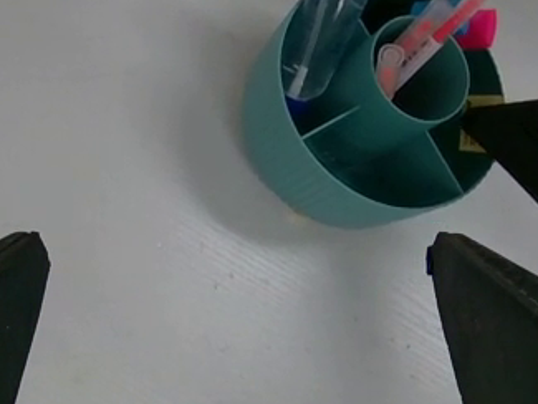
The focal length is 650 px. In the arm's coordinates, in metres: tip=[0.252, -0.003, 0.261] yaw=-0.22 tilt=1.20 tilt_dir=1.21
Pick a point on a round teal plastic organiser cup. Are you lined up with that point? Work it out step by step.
Round teal plastic organiser cup: at (381, 159)
Going straight down, the gripper lands at: (111, 322)
Offset right in the picture ≈ 0.151 m
Offset up in the picture ≈ 0.096 m
Picture right, in the arm's axes = (cos(yaw), sin(yaw)) = (cos(-0.22), sin(-0.22)) = (0.976, -0.218)
Picture up, in the arm's axes = (-sin(yaw), cos(yaw)) = (0.218, 0.976)
Move = offset right × picture right + offset up × picture up = 0.151 × (0.976, -0.218) + 0.096 × (0.218, 0.976) = (0.168, 0.061) m
Target = tip + move = (0.252, -0.003) + (0.168, 0.061) = (0.420, 0.058) m
Length of the move = √(0.168² + 0.061²) = 0.179 m
Lined up (within 0.02 m)? 0.179 ≥ 0.02, so no
